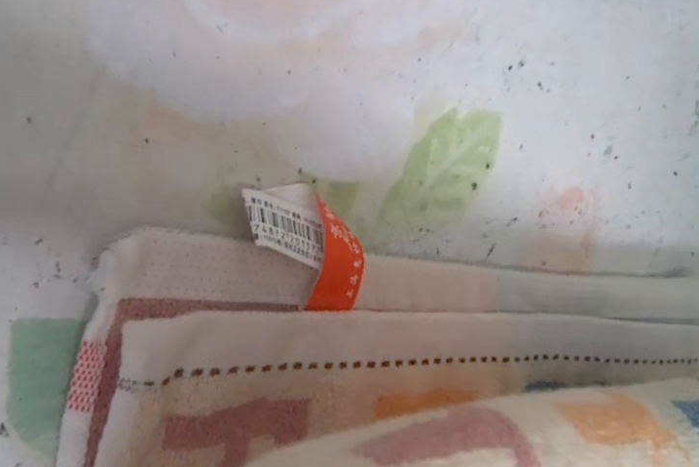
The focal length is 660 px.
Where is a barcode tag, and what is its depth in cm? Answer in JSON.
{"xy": [281, 212], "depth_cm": 16.8}
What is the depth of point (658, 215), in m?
0.26
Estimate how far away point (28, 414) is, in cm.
14.8
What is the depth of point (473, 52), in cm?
19.7
